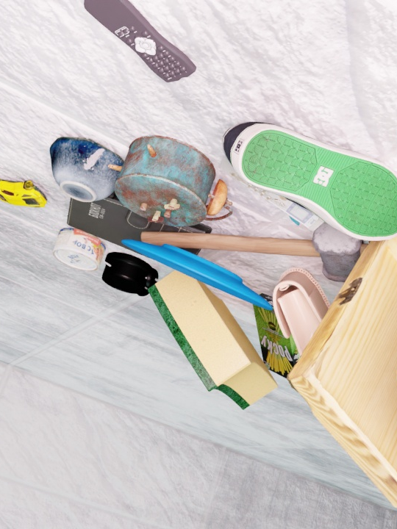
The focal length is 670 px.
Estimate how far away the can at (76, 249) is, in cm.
116.9
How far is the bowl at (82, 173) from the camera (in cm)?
88.7
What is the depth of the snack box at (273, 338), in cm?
116.1
